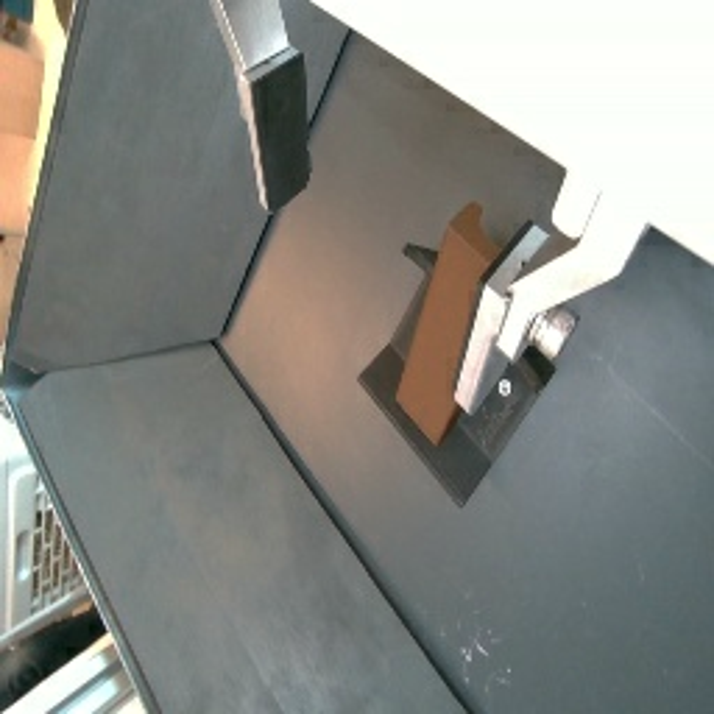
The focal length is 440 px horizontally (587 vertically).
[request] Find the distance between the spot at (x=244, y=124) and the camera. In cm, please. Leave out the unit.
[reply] 42.4
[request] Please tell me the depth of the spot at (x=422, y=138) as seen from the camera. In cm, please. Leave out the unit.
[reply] 38.0
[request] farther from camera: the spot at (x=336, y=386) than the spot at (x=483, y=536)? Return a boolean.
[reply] true
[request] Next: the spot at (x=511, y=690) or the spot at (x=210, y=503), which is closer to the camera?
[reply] spot at (x=511, y=690)
